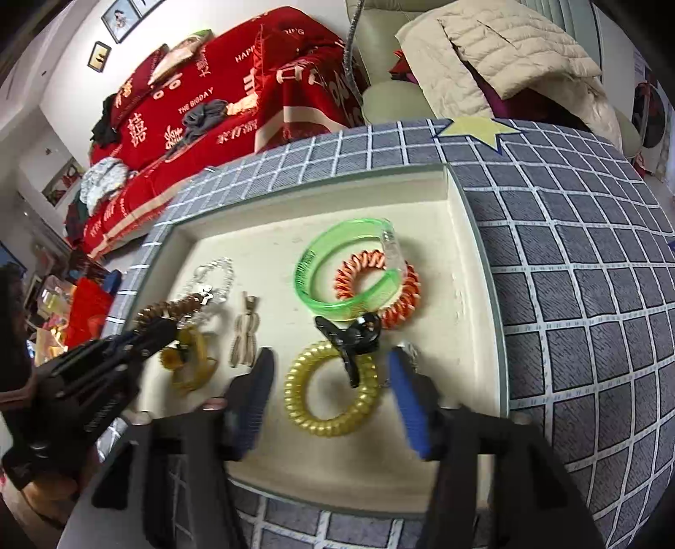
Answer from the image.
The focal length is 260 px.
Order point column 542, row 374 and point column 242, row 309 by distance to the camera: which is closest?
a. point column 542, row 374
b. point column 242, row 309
a
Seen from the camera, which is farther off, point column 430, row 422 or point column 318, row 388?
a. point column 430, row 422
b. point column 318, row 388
b
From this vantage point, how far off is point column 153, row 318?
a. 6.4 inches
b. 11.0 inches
a
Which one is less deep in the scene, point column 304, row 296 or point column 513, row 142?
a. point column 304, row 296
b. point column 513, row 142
a
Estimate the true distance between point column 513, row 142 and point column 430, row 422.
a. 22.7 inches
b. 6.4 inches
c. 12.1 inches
c
